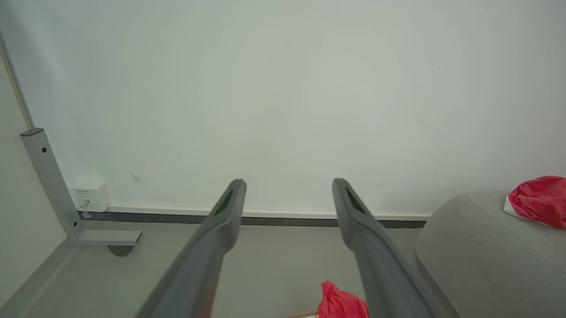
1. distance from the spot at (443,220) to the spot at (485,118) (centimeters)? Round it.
around 41 cm
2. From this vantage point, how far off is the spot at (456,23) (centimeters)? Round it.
around 54 cm
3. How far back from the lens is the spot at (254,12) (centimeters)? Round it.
around 50 cm
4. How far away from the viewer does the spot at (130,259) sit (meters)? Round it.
around 0.62 m
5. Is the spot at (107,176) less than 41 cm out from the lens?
no
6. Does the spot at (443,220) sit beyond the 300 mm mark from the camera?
yes
